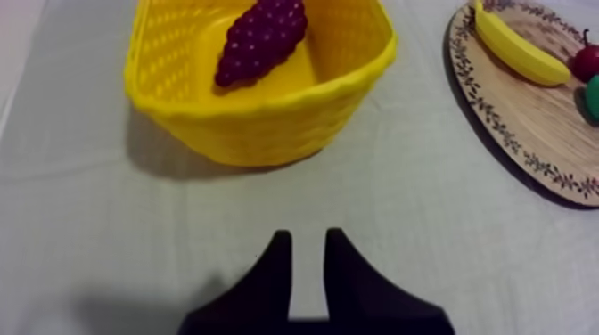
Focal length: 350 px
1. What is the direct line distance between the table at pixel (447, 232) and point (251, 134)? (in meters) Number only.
0.187
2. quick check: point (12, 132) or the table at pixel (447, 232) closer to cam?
table at pixel (447, 232)
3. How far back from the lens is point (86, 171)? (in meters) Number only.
0.304
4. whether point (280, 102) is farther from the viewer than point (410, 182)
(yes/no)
No
